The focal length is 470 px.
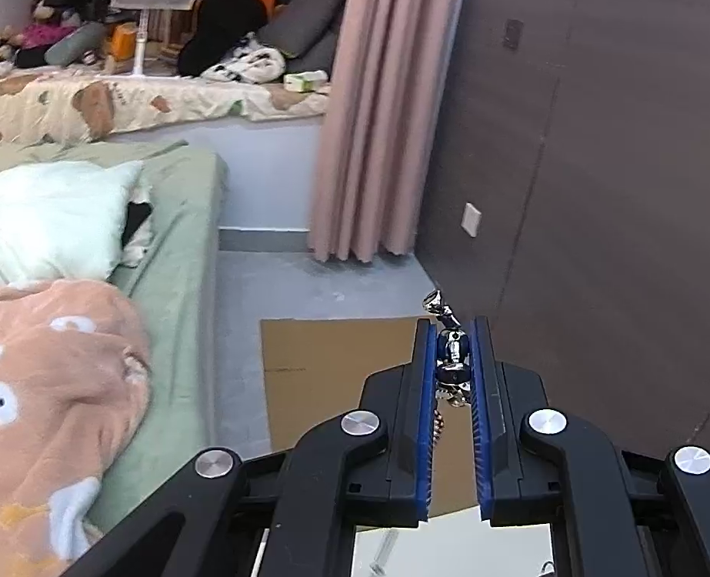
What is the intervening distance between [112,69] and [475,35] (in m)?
1.393

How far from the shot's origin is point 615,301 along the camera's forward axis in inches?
35.84

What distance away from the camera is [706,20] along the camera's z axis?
0.585 metres

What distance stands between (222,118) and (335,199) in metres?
0.527

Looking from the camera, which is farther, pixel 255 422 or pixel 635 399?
pixel 255 422

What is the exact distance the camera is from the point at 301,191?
186.1 cm

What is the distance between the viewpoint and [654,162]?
775 mm

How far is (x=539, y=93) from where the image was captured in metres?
1.129

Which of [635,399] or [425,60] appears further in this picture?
[425,60]

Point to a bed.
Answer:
[170, 274]

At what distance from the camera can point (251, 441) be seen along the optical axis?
1149mm

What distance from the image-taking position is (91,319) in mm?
648

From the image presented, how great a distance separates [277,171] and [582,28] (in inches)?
48.32

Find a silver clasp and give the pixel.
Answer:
(451, 351)

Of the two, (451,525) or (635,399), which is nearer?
(451,525)

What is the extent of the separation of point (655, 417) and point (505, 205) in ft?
2.519

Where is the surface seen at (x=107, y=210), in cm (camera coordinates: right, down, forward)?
(-51.5, -13.5, 86.8)

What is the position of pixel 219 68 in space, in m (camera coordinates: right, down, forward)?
(-0.575, -0.841, 1.697)

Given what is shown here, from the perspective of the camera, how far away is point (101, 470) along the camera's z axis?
49.0 cm
